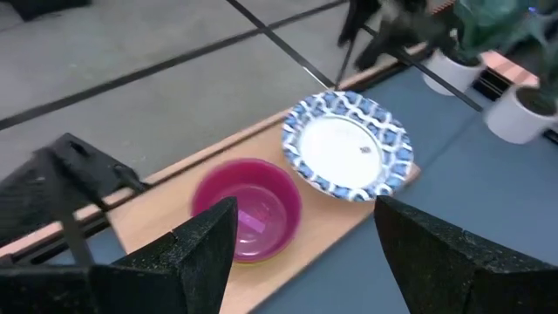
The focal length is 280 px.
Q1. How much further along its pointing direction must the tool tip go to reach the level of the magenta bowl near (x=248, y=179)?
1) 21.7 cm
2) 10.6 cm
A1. 1

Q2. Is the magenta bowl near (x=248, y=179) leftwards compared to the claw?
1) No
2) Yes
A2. 2

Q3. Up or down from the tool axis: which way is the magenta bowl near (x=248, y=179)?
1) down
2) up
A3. 1

